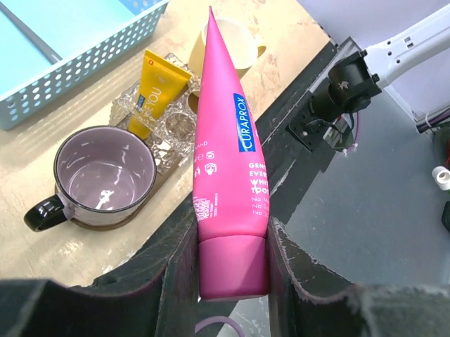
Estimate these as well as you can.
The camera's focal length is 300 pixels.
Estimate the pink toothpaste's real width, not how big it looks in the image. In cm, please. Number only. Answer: 3.2
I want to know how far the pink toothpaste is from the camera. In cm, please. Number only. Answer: 12.4
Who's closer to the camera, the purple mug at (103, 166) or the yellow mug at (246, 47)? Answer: purple mug
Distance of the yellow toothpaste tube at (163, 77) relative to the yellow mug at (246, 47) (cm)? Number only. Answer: 17.6
